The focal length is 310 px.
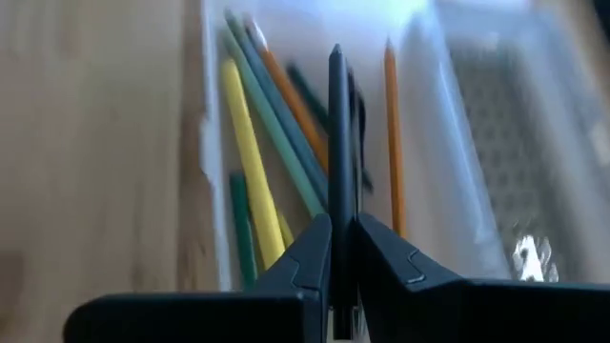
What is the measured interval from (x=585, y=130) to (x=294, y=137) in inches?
8.91

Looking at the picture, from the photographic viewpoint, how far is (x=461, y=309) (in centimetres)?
4.0

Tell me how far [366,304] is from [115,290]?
112mm

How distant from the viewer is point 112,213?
14.1cm

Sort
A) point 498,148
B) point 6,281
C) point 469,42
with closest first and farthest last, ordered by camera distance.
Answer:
point 6,281
point 498,148
point 469,42

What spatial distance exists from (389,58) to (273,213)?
13.6 centimetres

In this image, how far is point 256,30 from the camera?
0.189 m

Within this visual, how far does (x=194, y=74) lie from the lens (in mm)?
174

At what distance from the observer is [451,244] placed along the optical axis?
0.572 feet

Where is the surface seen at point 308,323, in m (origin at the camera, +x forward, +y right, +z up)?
(0.039, 0.000, -0.019)

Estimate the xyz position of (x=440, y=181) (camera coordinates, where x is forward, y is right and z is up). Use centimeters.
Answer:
(18.3, 7.7, -0.6)

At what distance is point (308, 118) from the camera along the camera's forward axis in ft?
0.575

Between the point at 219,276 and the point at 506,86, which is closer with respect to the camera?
the point at 219,276

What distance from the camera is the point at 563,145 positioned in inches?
9.41

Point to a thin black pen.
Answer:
[339, 124]

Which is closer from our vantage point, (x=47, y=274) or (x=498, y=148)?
(x=47, y=274)

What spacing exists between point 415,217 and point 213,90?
5.49 inches

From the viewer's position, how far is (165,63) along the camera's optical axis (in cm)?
17.0
